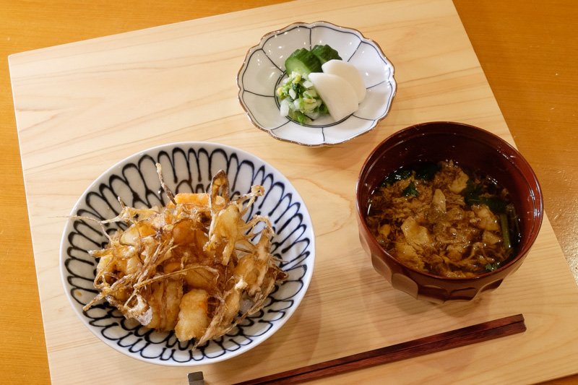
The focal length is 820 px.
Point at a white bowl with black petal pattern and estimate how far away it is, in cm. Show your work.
Location: (151, 194)
Edge pixels: (60, 268), (311, 225)
Apparent span = √((311 - 60)² + (268 - 225)²) = 255 px
Actual span ≈ 16.1 cm
Distance = focal length · actual span / apparent span = 820 · 16.1 / 255 = 51.8 cm
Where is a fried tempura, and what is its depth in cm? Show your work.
Location: (189, 263)
Edge pixels: (94, 284), (269, 244)
Apparent span = √((269 - 94)² + (284 - 244)²) = 180 px
Actual span ≈ 10.8 cm
Distance = focal length · actual span / apparent span = 820 · 10.8 / 180 = 49.2 cm
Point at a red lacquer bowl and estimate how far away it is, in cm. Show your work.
Location: (470, 158)
Edge pixels: (418, 298), (473, 126)
Apparent span = √((473 - 418)² + (298 - 126)²) = 181 px
Actual span ≈ 11.3 cm
Distance = focal length · actual span / apparent span = 820 · 11.3 / 181 = 51.2 cm
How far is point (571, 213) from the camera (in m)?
0.61
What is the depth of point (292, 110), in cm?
62.1
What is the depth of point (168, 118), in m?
0.62
